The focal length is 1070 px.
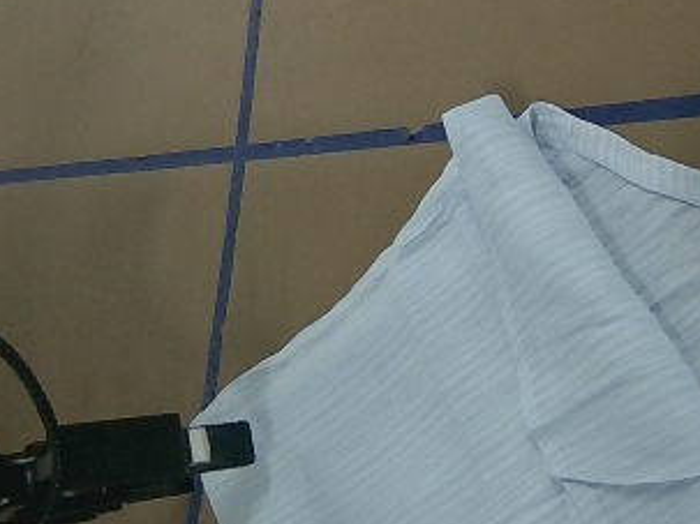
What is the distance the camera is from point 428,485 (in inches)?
19.55

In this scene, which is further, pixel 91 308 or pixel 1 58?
pixel 1 58

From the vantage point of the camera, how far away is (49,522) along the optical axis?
49.3 cm

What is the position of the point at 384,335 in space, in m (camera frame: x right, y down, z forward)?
(0.017, 0.036, 0.529)

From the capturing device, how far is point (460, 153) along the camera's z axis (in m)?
0.498

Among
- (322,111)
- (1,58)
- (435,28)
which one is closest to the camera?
(435,28)

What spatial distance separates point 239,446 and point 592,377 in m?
0.195

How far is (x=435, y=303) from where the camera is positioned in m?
0.511

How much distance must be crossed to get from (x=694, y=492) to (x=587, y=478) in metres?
0.047

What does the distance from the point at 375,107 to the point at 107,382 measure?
0.248 metres

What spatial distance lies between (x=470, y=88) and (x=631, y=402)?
0.182 metres

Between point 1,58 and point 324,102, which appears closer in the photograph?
point 324,102

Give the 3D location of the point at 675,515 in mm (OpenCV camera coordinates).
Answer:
(127, 99, 411)

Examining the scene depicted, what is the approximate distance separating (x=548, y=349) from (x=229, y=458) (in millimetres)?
178

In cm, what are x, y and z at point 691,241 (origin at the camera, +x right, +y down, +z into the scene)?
(14.1, -0.8, 43.1)

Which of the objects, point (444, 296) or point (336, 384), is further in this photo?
point (336, 384)

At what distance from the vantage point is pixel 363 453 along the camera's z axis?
1.723ft

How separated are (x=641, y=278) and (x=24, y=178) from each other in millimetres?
487

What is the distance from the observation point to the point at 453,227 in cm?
51.0

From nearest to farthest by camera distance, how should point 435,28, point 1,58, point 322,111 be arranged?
point 435,28
point 322,111
point 1,58

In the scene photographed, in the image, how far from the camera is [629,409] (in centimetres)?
42.4

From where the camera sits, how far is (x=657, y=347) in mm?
425

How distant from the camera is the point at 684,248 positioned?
0.433 m
